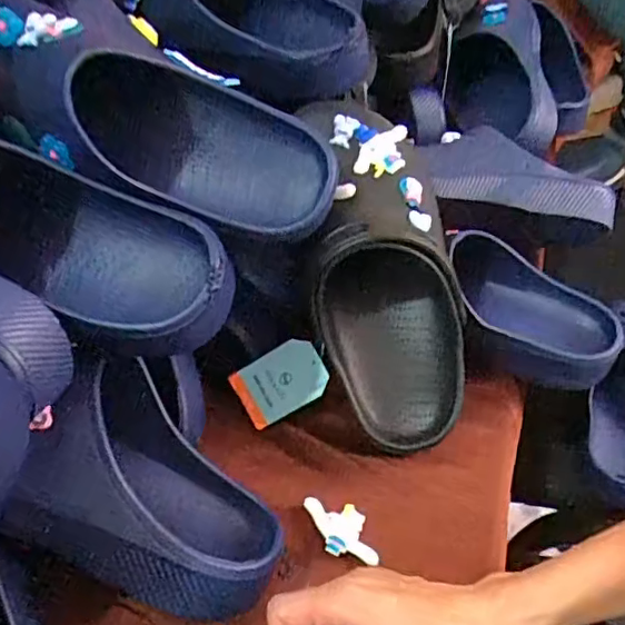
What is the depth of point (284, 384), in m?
0.502
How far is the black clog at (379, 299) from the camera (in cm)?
46.4
